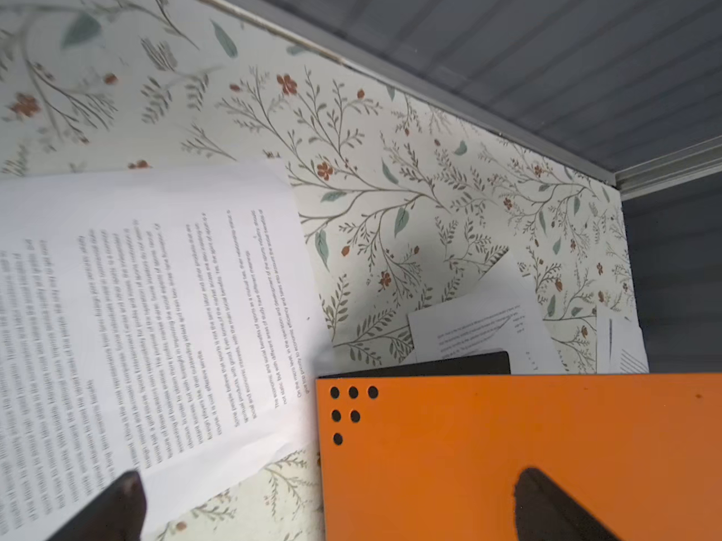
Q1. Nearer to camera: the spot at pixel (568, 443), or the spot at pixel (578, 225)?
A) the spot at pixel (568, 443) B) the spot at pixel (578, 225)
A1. A)

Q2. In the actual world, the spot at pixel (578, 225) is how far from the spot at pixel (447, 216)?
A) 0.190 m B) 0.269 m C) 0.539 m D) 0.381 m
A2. B)

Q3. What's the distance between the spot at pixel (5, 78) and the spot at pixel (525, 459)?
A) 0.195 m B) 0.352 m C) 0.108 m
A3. B)

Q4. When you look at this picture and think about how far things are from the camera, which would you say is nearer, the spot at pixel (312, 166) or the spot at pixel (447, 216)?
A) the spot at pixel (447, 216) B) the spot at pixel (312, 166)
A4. B)

